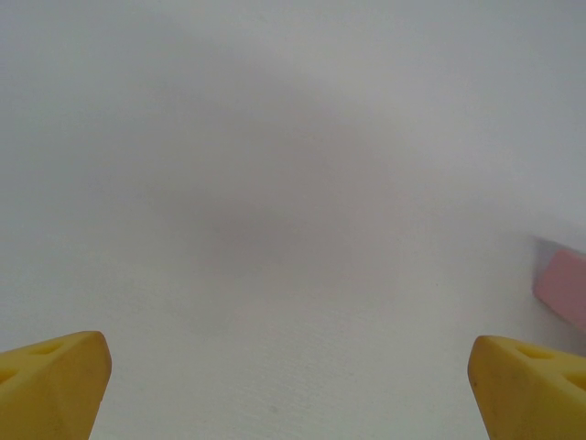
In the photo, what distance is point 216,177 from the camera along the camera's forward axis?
25.3 centimetres

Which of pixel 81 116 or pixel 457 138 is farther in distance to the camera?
pixel 457 138

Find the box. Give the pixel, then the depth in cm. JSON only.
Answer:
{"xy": [563, 285], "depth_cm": 26.8}

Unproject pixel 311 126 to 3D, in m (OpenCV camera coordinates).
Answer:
(0.017, -0.073, 0.284)

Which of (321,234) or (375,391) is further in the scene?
(321,234)

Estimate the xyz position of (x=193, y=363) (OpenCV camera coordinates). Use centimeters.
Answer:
(-5.6, 8.3, 20.8)

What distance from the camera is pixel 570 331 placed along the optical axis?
0.945ft

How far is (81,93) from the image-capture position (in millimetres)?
245

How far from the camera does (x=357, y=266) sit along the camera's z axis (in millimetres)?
259

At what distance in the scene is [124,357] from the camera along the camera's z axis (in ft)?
0.659

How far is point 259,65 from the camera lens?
0.288m

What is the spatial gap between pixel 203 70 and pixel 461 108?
0.231 meters

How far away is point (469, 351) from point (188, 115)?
268mm

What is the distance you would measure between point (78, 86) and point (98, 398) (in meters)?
0.230

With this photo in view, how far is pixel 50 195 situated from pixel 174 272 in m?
0.091

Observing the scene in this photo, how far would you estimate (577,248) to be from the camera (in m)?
0.314

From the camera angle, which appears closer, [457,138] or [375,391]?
[375,391]

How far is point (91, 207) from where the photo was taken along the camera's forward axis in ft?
0.742
